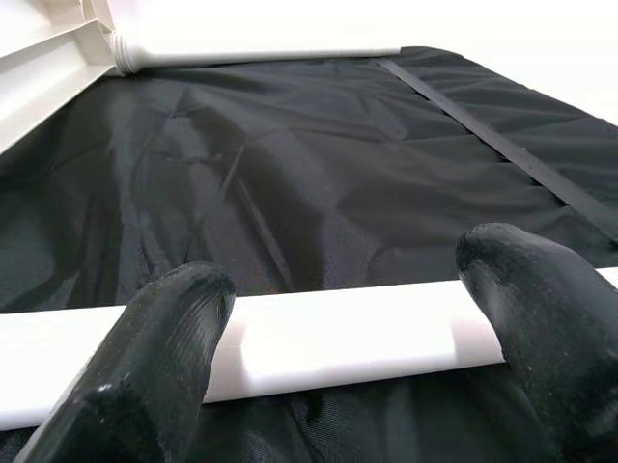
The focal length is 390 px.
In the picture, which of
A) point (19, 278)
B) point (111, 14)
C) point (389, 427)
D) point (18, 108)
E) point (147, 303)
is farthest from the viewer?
point (111, 14)

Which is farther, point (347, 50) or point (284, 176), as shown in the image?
point (347, 50)

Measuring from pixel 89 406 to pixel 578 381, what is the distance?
74mm

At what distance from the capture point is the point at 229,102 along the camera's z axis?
0.410m

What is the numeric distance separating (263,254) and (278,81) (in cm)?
32.8

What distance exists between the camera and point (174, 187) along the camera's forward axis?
0.861ft

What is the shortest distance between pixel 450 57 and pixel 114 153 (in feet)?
1.570

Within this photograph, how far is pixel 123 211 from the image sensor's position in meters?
0.232

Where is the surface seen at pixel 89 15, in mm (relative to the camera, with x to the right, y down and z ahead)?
(-245, -237, 437)

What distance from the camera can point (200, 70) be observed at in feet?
1.638

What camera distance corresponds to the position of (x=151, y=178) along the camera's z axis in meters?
0.272

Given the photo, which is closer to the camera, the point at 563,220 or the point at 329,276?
the point at 329,276

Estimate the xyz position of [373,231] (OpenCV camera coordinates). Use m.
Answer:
(0.038, 0.002, 0.226)

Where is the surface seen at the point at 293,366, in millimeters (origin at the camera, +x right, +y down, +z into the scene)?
(-5, 43, 122)

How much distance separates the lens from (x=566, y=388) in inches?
2.50

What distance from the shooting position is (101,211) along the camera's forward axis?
231 millimetres

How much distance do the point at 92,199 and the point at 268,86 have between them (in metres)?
0.271

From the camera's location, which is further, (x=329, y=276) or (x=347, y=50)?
(x=347, y=50)

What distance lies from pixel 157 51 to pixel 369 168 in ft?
1.146

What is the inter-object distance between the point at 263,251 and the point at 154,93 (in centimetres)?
32.5

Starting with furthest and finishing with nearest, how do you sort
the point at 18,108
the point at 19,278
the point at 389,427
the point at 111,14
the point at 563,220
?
the point at 111,14 > the point at 18,108 > the point at 563,220 > the point at 19,278 > the point at 389,427

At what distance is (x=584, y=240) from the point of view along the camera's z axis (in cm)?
23.2

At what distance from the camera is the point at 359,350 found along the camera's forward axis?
0.126 meters
